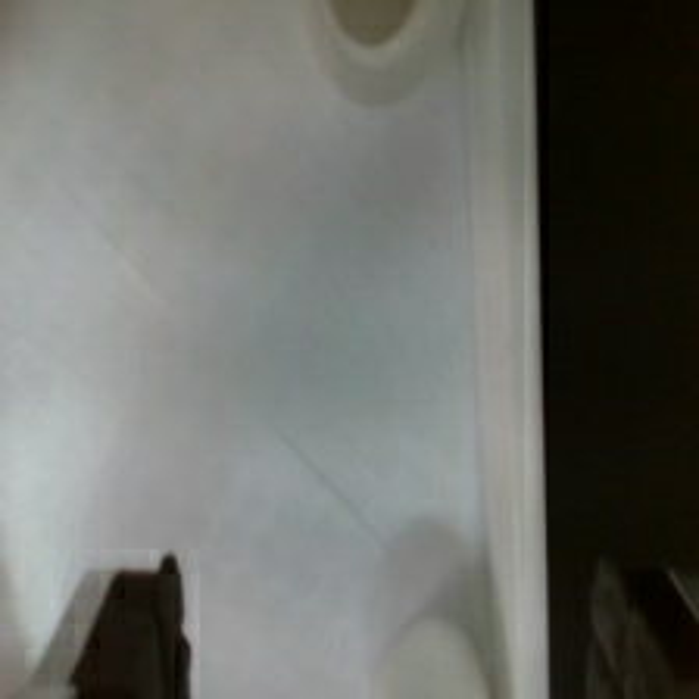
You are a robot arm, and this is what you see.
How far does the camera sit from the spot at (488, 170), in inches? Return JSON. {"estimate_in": 4.6}
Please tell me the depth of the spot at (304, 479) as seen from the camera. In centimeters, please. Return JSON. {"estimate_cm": 12.7}
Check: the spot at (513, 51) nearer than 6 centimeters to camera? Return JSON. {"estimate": false}
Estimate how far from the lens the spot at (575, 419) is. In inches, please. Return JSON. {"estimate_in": 5.1}
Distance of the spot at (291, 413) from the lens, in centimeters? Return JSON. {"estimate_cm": 12.4}
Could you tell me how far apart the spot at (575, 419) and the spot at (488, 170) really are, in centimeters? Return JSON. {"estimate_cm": 4.5}
